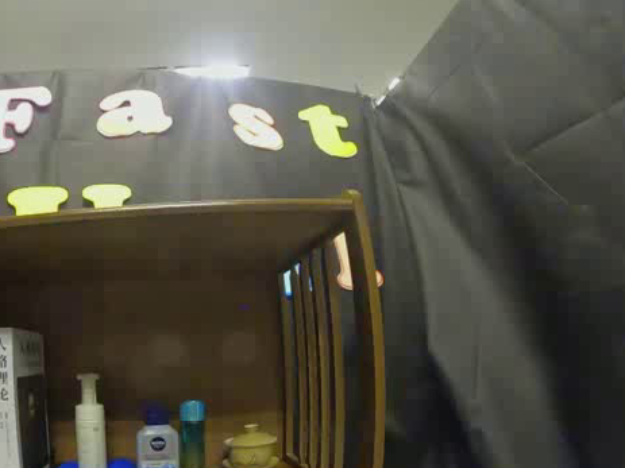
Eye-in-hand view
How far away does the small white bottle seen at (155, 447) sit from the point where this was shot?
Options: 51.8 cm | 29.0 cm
51.8 cm
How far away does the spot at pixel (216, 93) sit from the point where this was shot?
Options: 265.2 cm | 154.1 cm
154.1 cm
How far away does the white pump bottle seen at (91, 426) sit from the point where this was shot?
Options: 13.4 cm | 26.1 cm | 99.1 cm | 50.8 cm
50.8 cm
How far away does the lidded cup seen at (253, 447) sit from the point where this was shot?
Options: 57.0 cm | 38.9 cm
57.0 cm
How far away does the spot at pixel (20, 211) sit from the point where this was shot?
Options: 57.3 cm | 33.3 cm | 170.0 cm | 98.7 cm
98.7 cm
